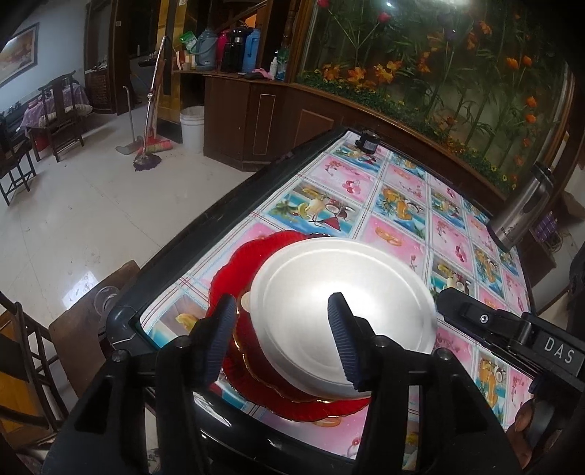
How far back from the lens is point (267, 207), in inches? 14.0 in.
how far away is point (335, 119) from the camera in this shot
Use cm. 125.3 cm.
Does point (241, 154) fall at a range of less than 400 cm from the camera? Yes.
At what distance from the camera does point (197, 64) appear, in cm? 122.4 cm.
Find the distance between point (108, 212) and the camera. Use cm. 120.0 cm.
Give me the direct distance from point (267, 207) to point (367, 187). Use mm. 240 mm.
